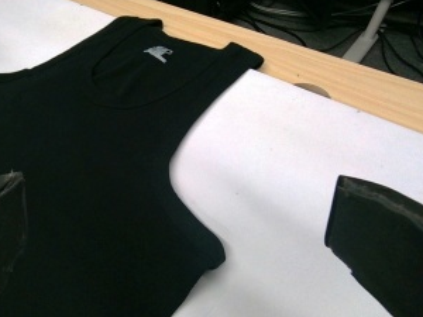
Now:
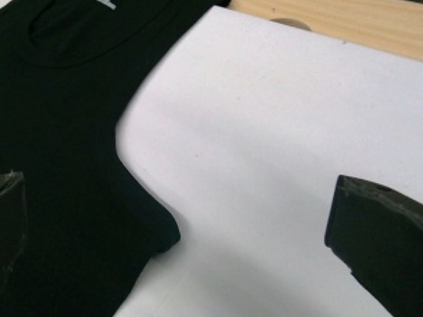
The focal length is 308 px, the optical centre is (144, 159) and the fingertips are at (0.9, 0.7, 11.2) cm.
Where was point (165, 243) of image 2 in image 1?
[215, 261]
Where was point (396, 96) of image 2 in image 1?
[401, 159]
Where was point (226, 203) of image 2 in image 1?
[262, 234]
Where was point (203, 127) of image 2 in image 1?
[242, 171]
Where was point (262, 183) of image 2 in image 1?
[291, 221]
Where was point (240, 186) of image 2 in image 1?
[273, 222]
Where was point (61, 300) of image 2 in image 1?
[126, 303]
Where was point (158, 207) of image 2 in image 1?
[207, 232]
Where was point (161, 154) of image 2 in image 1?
[208, 189]
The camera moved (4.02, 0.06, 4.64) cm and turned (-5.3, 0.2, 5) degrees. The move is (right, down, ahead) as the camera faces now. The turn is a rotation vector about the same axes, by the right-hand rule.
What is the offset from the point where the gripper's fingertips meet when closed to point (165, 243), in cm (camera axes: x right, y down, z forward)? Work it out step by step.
Match in image 1: (215, 261)
Lens distortion: small
With the camera's turn undone = (215, 261) rotated by (5.3, -0.2, -5) degrees = (219, 224)
Shift in x = 219 − 165 = 54 px
Pixels from centre = 219 − 144 = 75 px
Depth = (focal length × move right − pixels from centre × move ahead) ÷ shift = (308 × 4.02 − 75 × 4.64) ÷ 54 = (1238.16 − 348) ÷ 54 = 890.16 ÷ 54 = 16.5 cm
Right of the camera = (x − centre x) × depth ÷ focal length = (165 − 144) × 16.5 ÷ 308 = 1.1 cm
Down from the camera = (y − centre y) × depth ÷ focal length = (243 − 159) × 16.5 ÷ 308 = 4.5 cm
Offset = (right, down, depth) − fingertips = (1.1, 4.5, 16.5) − (0.9, 0.7, 11.2) = (0.2, 3.8, 5.3) cm
Between the fingers? no
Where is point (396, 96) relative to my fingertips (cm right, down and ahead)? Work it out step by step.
Match in image 1: (401, 159)
Lens distortion: small, but there's too little parallax to triangulate reliably
Estimated depth ≈ 19.3 cm
Right of the camera ≈ 16.0 cm
Down from the camera ≈ -4.0 cm
Offset = (right, down, depth) − fingertips = (16.0, -4.0, 19.3) − (0.9, 0.7, 11.2) = (15.1, -4.7, 8.1) cm
Between the fingers? no
